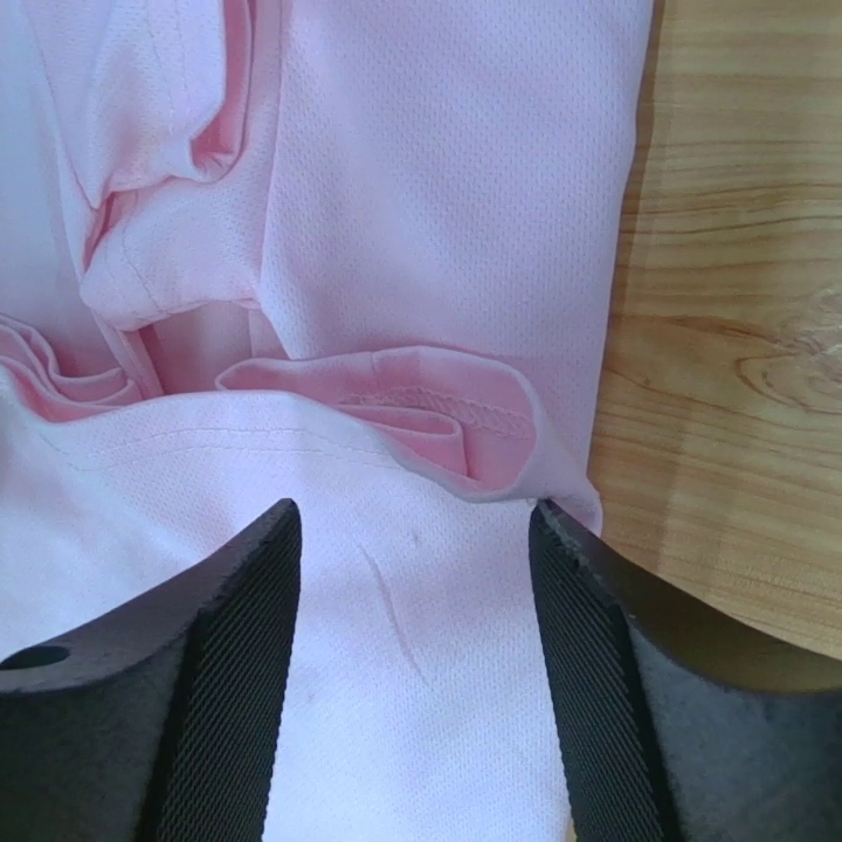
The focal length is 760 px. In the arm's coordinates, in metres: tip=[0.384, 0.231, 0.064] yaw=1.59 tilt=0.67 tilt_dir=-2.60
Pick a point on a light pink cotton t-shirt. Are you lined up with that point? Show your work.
Light pink cotton t-shirt: at (241, 212)
Going straight down, the gripper lands at: (449, 474)
Error right in the image ≈ -0.054 m
Error up in the image ≈ 0.055 m
Image right, in the arm's axes = (cos(yaw), sin(yaw)) = (cos(1.59), sin(1.59)) = (-0.019, 1.000)
Image up, in the arm's axes = (-sin(yaw), cos(yaw)) = (-1.000, -0.019)
Move = error right · image right + error up · image up = -0.054 · (-0.019, 1.000) + 0.055 · (-1.000, -0.019) = (-0.054, -0.055) m
Goal = tip + move = (0.384, 0.231) + (-0.054, -0.055) = (0.330, 0.176) m
Length of the move = √((-0.054)² + (-0.055)²) = 0.077 m
Lined up (within 0.02 m)? 0.077 ≥ 0.02, so no
